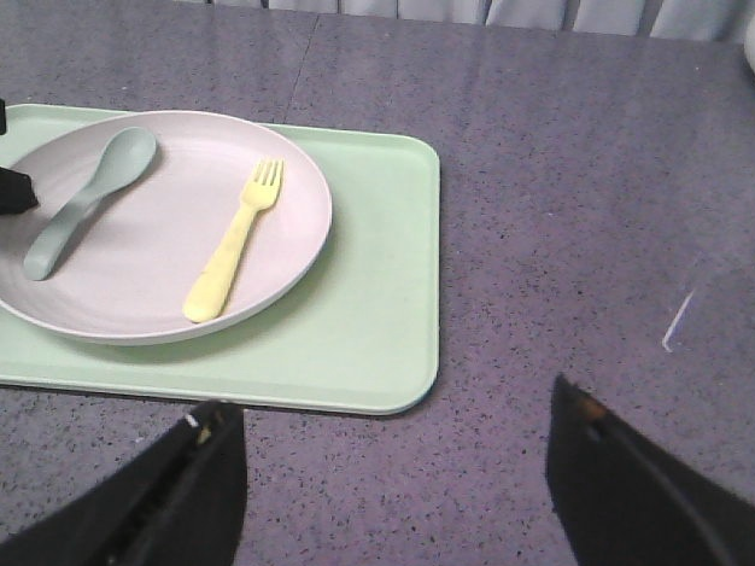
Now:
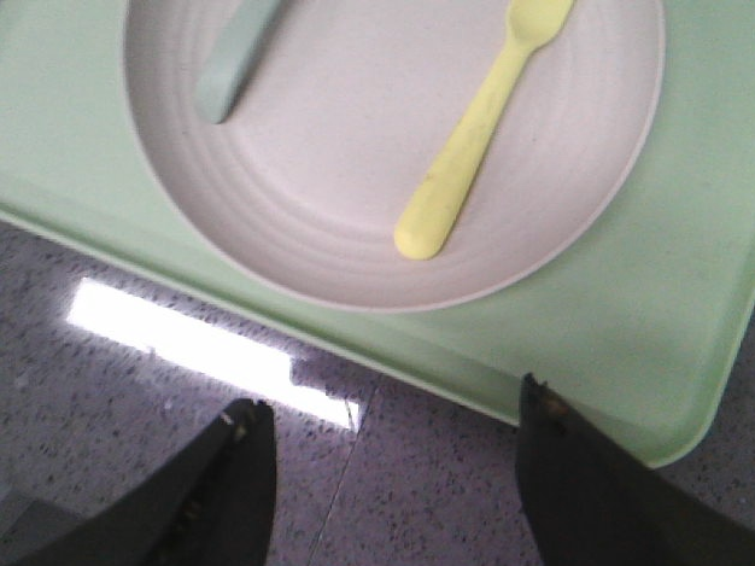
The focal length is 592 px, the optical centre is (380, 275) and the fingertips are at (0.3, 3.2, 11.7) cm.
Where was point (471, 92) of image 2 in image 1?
[223, 231]
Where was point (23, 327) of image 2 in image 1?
out of view
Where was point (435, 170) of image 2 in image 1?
[207, 269]
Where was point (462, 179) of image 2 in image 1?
[227, 270]
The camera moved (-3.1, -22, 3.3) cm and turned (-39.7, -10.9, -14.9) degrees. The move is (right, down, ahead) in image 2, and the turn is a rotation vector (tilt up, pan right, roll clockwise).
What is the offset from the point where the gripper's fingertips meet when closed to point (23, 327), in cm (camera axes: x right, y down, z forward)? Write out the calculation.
Match in image 1: out of view, so can't triangulate
Depth by eye ≈ 27.3 cm
Right of the camera ≈ -16.3 cm
Down from the camera ≈ 2.4 cm
From the fingertips = (right, down, depth) - fingertips = (-16.3, 2.4, 27.3) - (0.3, 3.2, 11.7) = (-16.6, -0.8, 15.6) cm
Between the fingers? no
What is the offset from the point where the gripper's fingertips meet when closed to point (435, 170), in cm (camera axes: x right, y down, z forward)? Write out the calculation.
Match in image 1: (207, 269)
Lens distortion: small
Without the rotation = (207, 269) rotated by (39.7, 10.9, 14.9) degrees = (366, -260)
Parallax in y = -260 - 170 = -430 px
Pixels from centre = -260 - 275 = -535 px
Depth = (focal length × move down - pixels from centre × move ahead) / parallax = (592 × (-22) - (-535) × 3.3) / (-430) = (-13024 - (-1765.5)) / (-430) = -11258.5 / (-430) = 26.2 cm
Right of the camera = (x - centre x) × depth / focal length = (435 - 380) × 26.2 / 592 = 2.4 cm
Down from the camera = (y - centre y) × depth / focal length = (170 - 275) × 26.2 / 592 = -4.6 cm
From the fingertips = (right, down, depth) - fingertips = (2.4, -4.6, 26.2) - (0.3, 3.2, 11.7) = (2.1, -7.8, 14.5) cm
Between the fingers? no
